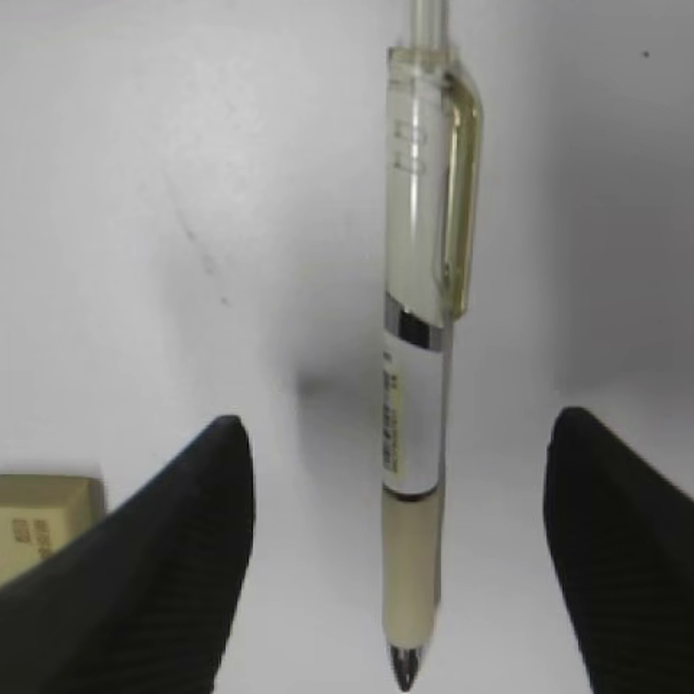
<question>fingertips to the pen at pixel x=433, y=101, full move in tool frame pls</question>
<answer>Right 0.2 in, up 2.3 in and forward 0.7 in</answer>
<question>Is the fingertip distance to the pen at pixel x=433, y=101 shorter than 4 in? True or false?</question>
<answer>True</answer>
